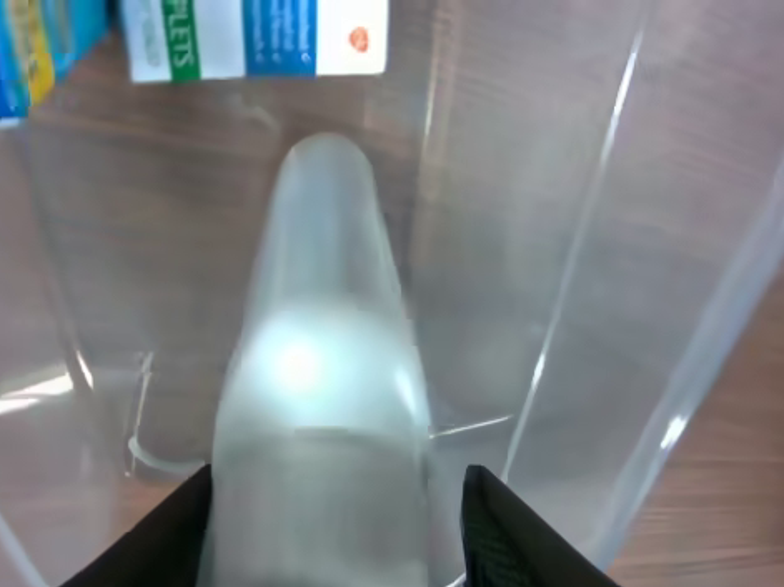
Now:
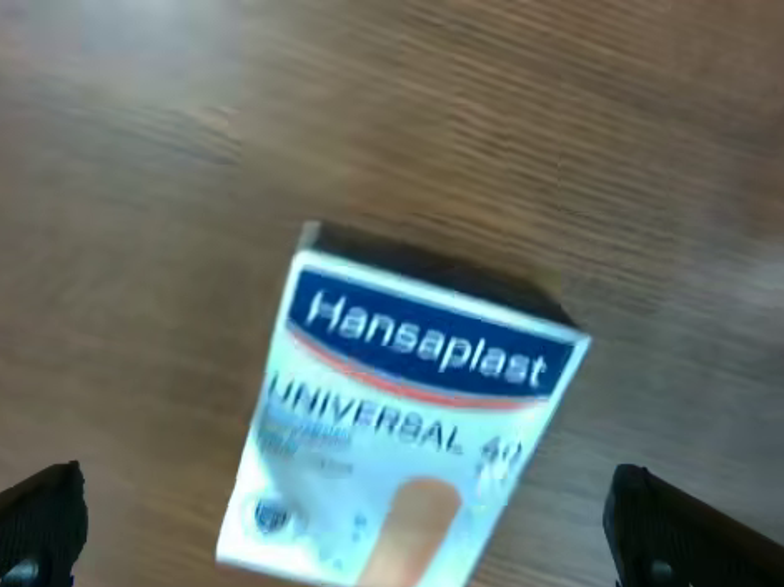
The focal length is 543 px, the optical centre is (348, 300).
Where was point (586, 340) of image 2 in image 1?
out of view
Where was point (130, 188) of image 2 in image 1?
out of view
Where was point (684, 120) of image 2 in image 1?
out of view
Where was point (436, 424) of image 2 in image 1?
out of view
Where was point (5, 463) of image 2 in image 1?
out of view
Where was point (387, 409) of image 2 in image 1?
out of view
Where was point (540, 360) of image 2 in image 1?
out of view
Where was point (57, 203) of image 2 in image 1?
out of view
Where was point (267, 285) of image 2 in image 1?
out of view
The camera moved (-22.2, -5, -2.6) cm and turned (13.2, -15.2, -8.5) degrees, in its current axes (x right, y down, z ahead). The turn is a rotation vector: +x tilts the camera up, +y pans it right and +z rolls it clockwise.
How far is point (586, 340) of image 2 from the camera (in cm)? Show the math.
Match in image 1: out of view, so can't triangulate
Depth by eye ~ 14.0 cm
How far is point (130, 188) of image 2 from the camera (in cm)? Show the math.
Match in image 1: out of view, so can't triangulate
Depth by eye ~ 16.9 cm
